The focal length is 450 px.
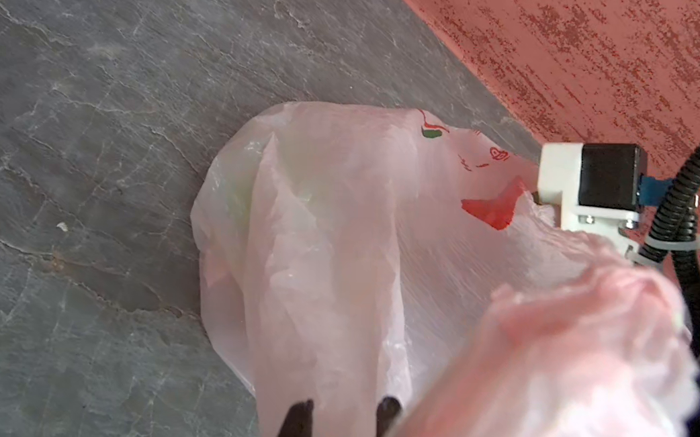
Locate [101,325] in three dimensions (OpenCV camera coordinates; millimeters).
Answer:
(-130, 51, 244)

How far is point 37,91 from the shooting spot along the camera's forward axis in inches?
10.51

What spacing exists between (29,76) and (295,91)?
196 millimetres

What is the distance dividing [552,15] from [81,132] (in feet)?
1.767

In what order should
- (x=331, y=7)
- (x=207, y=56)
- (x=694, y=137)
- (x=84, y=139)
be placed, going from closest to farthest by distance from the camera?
(x=84, y=139), (x=207, y=56), (x=331, y=7), (x=694, y=137)

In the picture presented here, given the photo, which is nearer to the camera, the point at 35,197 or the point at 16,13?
the point at 35,197

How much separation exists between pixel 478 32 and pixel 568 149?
1.403ft

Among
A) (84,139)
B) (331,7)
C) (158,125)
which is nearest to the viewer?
(84,139)

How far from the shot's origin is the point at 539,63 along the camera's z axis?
0.598 m

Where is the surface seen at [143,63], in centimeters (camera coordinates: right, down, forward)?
(-14.9, -10.5, 31.7)

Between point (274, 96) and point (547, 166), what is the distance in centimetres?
23.1

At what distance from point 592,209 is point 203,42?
301mm

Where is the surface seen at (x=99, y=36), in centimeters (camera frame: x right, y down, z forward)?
(-17.5, -11.9, 30.5)

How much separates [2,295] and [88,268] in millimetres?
38

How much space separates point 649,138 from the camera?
1.993 ft

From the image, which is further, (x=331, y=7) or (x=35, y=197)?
(x=331, y=7)

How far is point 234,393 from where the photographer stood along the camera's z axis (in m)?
0.271

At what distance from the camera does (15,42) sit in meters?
0.270

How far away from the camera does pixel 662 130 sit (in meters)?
0.595

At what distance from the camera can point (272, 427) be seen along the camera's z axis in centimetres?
15.5

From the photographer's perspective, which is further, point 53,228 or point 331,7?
point 331,7

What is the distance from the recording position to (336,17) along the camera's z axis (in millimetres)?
478

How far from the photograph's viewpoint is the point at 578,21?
546mm
